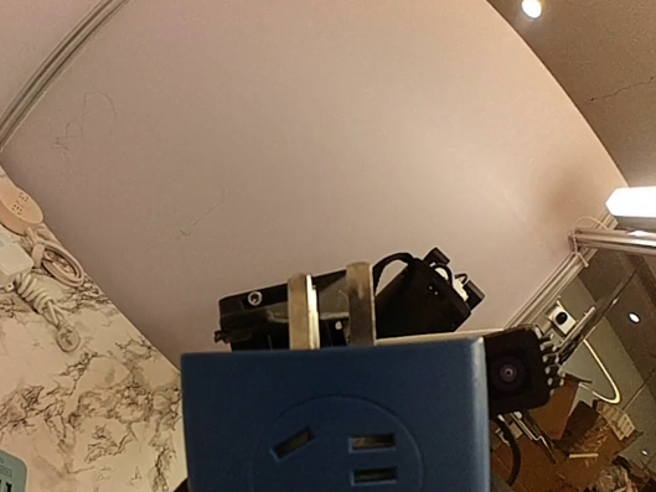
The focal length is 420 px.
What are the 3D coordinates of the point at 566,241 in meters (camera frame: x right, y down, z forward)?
(0.498, -0.016, 0.782)

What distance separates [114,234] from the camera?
27.97 inches

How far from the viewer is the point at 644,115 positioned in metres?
1.617

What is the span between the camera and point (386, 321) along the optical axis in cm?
26.0

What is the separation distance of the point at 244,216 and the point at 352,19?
0.428 meters

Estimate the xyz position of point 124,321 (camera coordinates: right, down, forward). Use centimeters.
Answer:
(-35.1, 12.6, 65.6)

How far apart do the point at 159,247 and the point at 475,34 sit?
0.743 meters

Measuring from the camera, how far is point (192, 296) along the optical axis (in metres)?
0.728

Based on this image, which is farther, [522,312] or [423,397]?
[522,312]

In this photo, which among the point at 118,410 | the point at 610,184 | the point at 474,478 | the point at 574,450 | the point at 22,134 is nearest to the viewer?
the point at 474,478

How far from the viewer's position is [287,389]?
7.2 centimetres

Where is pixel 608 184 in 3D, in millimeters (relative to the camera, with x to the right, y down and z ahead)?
(622, -147, 785)

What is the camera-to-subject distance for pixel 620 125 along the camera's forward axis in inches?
71.39

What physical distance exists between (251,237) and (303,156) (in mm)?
169

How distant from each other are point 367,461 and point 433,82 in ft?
2.580

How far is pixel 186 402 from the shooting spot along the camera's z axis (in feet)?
0.238

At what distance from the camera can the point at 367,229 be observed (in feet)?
2.455

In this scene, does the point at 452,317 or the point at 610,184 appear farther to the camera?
the point at 610,184

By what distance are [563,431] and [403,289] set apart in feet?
9.500

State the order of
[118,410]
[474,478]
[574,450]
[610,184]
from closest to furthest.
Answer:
[474,478] → [118,410] → [610,184] → [574,450]

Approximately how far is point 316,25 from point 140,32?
1.125ft

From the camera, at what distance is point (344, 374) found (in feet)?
0.235

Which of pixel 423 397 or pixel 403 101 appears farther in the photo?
pixel 403 101
